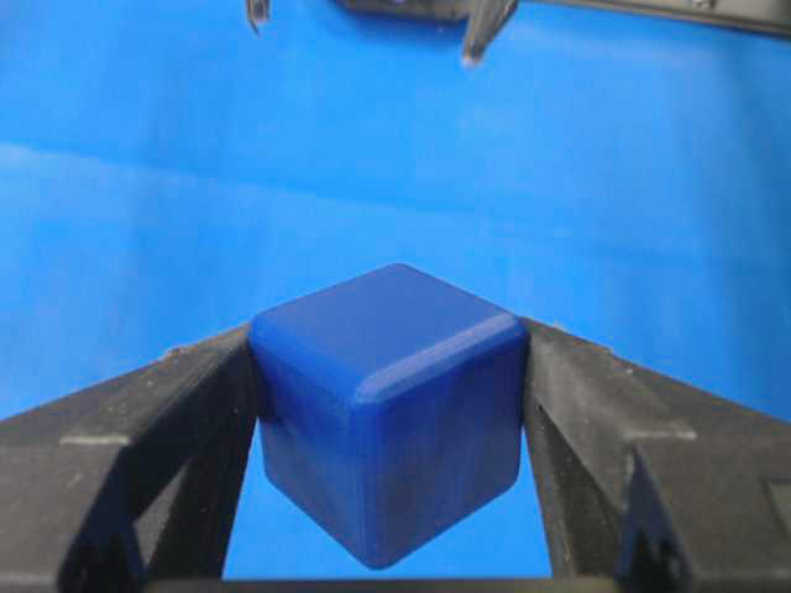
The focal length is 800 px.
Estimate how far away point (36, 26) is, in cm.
57.4
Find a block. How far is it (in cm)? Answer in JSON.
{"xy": [384, 409], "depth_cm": 13.0}
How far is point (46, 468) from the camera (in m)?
0.08
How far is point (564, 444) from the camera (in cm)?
12.6
